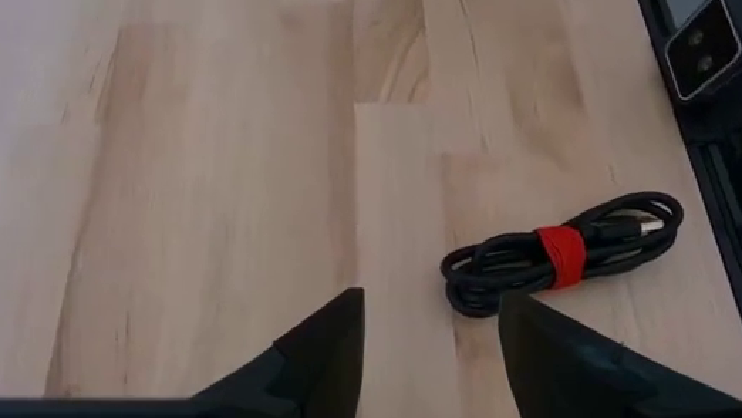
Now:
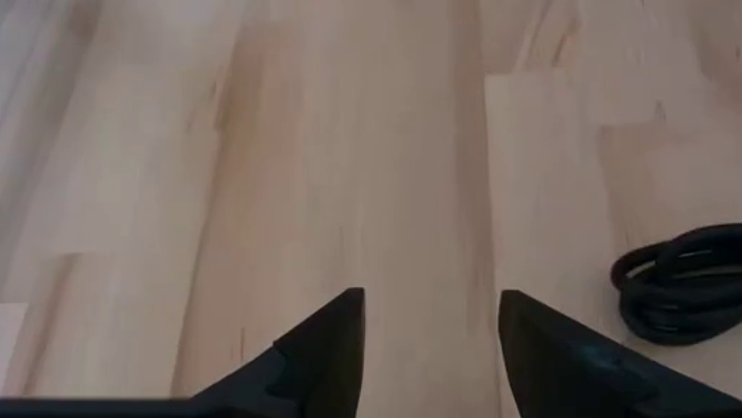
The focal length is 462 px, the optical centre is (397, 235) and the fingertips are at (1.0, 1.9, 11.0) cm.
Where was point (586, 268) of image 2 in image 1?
[424, 262]
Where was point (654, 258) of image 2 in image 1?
[471, 255]
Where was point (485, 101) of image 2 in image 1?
[355, 124]
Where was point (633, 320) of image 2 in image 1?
[455, 300]
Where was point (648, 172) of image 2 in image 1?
[472, 192]
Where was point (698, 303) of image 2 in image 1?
[496, 287]
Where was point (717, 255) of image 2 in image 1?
[510, 254]
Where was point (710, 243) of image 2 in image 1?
[506, 246]
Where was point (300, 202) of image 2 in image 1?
[185, 199]
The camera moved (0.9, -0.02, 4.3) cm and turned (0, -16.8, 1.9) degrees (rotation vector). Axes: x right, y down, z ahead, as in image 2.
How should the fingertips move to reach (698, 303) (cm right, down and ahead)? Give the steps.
In image 1: (496, 287)
Lens distortion: too large to triangulate
Estimated depth: about 14.5 cm
Right of the camera: about 9.6 cm
Down from the camera: about 2.2 cm
Offset = (right, down, depth) - fingertips = (9.6, 2.2, 14.5) - (1.0, 1.9, 11.0) = (8.6, 0.3, 3.5) cm
Between the fingers? no
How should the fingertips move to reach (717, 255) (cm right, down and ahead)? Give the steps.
In image 1: (510, 254)
Lens distortion: small
Without the rotation = (510, 254) rotated by (0, 16.8, -1.9) degrees = (670, 250)
Parallax in x = 670 - 717 = -47 px
Pixels from centre = 670 - 397 = 273 px
Depth = (focal length * move right - pixels from centre * move ahead) / parallax = (462 * 0.9 - 273 * 4.3) / (-47) = (415.8 - 1173.9) / (-47) = -758.1 / (-47) = 16.1 cm
Right of the camera = (x - centre x) * depth / focal length = (717 - 397) * 16.1 / 462 = 11.2 cm
Down from the camera = (y - centre y) * depth / focal length = (255 - 235) * 16.1 / 462 = 0.7 cm
Offset = (right, down, depth) - fingertips = (11.2, 0.7, 16.1) - (1.0, 1.9, 11.0) = (10.2, -1.2, 5.1) cm
Between the fingers? no
